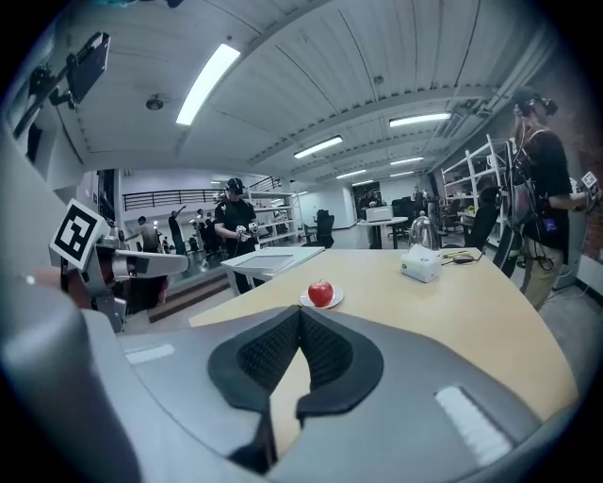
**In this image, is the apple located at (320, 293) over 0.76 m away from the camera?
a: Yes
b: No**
b

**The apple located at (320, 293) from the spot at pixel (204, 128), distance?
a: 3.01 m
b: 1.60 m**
a

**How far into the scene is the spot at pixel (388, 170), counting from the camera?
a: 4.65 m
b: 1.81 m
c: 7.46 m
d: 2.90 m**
a

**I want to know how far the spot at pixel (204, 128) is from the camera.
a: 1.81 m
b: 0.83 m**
a

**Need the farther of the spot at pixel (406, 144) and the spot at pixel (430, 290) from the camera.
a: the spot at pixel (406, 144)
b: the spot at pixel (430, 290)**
a

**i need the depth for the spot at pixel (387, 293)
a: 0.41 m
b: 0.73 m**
a

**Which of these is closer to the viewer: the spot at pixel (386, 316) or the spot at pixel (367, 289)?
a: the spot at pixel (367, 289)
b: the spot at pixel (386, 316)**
b

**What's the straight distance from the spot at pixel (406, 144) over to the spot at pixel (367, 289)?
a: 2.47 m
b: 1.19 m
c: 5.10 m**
c

